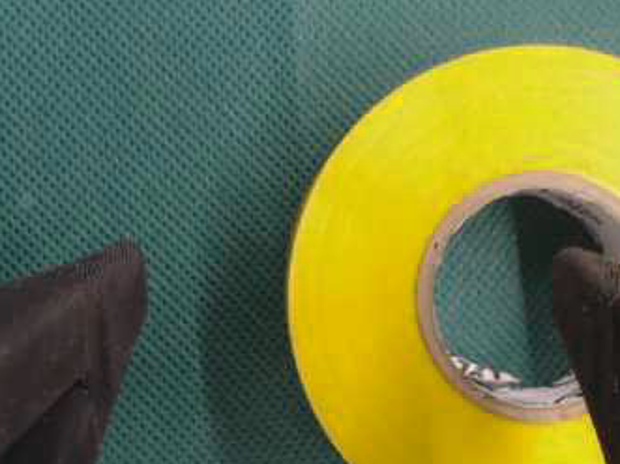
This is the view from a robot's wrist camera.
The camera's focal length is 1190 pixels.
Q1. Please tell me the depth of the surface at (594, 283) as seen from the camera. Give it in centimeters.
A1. roughly 15.1 centimeters

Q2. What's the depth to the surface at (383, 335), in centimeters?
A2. roughly 17.3 centimeters

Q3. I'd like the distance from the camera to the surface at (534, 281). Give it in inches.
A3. roughly 7.6 inches

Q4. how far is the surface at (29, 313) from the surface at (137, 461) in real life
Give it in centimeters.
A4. roughly 6.4 centimeters

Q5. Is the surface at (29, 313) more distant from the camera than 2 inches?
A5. yes

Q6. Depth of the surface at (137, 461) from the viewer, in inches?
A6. roughly 7.4 inches

